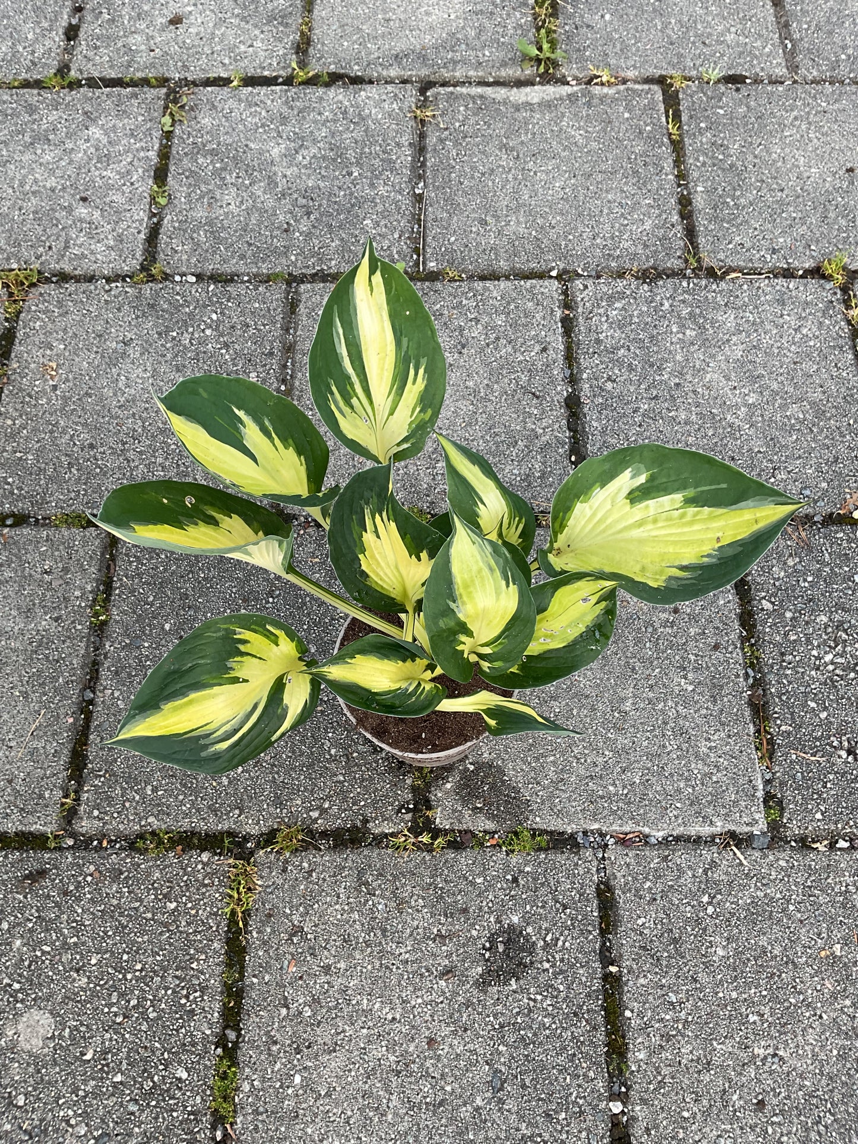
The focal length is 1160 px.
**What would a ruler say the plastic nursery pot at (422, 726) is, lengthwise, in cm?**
About 10.0 cm

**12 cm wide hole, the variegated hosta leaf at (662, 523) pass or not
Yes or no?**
Yes

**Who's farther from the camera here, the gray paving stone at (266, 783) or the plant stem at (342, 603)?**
The gray paving stone

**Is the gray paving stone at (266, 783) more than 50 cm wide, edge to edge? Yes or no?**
No

